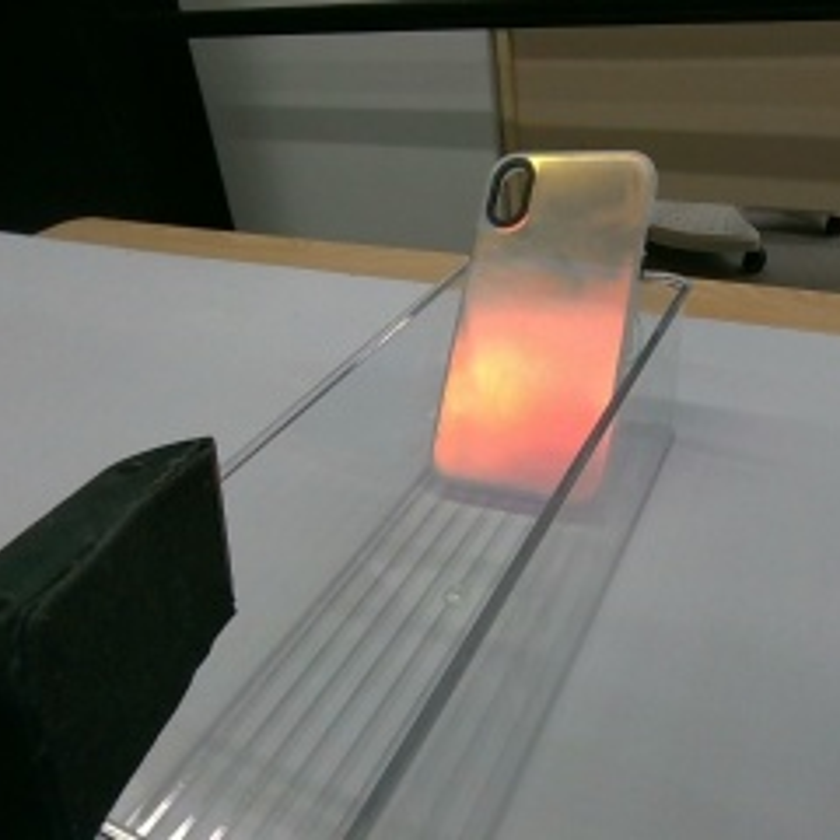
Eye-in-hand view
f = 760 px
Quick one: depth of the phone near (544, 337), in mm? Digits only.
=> 306
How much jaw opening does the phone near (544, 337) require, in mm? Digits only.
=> 70
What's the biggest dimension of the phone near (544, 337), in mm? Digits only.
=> 143
